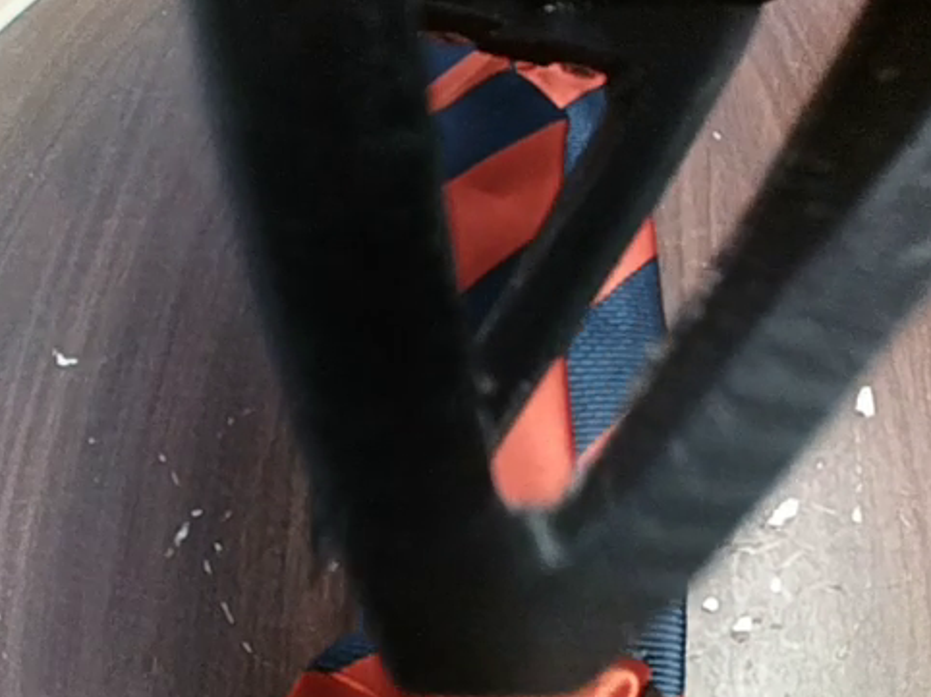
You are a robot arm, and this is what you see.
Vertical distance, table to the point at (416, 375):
8.5 cm
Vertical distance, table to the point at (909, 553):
0.0 cm
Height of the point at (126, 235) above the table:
0.0 cm
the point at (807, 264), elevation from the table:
8.6 cm
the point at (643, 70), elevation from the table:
5.8 cm
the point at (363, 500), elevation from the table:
7.9 cm
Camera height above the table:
11.5 cm
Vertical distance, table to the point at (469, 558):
7.6 cm
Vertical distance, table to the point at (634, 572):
7.3 cm
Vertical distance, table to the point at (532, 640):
7.0 cm
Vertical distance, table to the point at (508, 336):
3.9 cm
